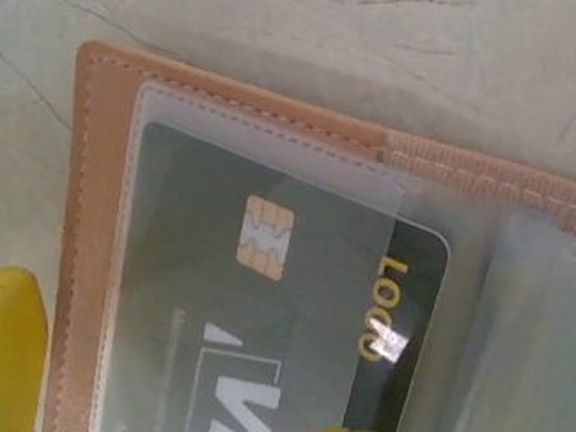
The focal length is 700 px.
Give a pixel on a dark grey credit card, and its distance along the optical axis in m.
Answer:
(227, 314), 0.111 m

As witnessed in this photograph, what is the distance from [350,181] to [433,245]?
15 millimetres

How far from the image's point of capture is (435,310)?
0.314ft

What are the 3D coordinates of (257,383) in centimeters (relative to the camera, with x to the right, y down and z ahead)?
(-0.4, 2.6, 10.9)

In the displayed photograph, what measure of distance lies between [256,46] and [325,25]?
0.041 feet

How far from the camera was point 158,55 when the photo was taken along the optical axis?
11.9 cm

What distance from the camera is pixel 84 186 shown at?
0.128m

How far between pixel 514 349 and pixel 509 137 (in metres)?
0.029

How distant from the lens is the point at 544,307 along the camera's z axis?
0.091m

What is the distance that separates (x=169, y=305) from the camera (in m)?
0.118

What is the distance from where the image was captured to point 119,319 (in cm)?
12.7

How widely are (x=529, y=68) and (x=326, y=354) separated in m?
0.048

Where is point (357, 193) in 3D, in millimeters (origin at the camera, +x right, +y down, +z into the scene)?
(10, -3, 97)

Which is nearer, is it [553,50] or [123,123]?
[553,50]

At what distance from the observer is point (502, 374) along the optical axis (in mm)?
95

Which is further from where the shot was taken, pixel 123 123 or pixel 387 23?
pixel 123 123

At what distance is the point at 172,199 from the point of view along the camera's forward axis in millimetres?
115
